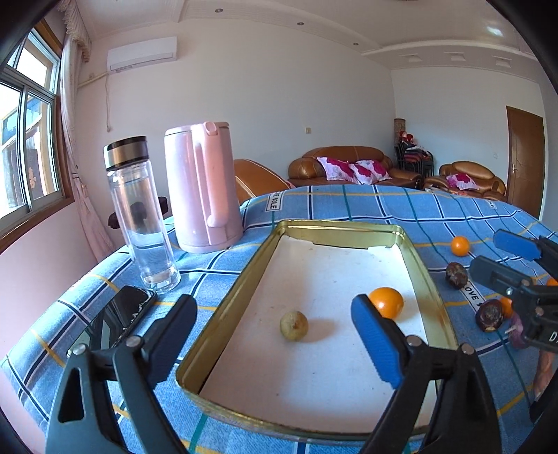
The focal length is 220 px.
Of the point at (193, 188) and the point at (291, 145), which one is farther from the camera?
The farther one is the point at (291, 145).
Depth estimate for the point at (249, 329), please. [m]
Close to 0.20 metres.
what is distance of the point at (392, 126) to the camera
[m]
I'd estimate 3.50 metres.
